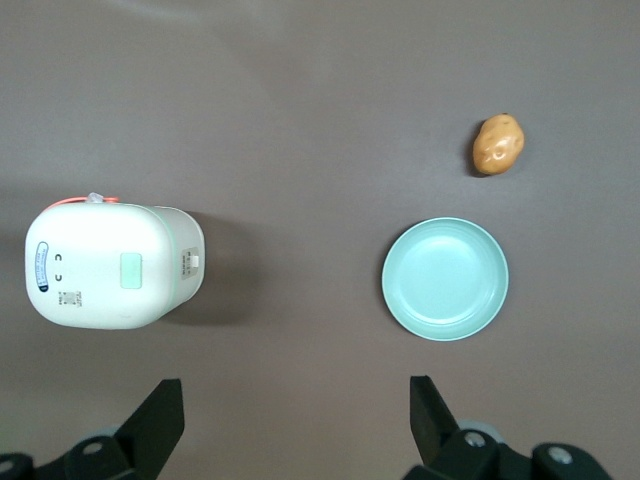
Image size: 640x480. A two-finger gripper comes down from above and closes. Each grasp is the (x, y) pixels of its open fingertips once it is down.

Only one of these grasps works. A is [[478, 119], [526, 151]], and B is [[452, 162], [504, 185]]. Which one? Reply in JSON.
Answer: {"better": "A", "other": "slips"}

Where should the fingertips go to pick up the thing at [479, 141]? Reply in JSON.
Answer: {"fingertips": [[470, 134], [520, 158]]}

